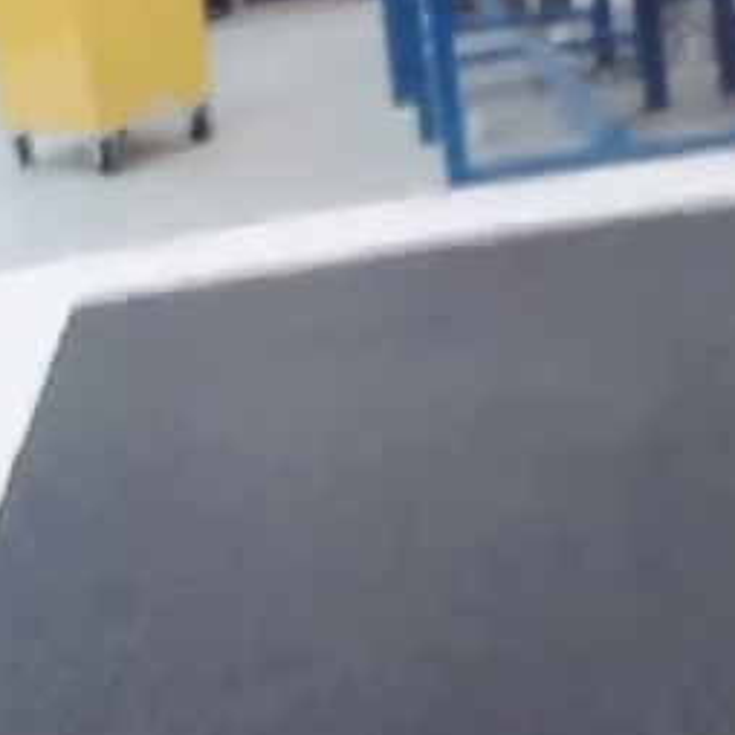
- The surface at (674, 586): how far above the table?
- Its height is 0 millimetres.
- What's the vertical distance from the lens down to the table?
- The camera is at 293 millimetres.
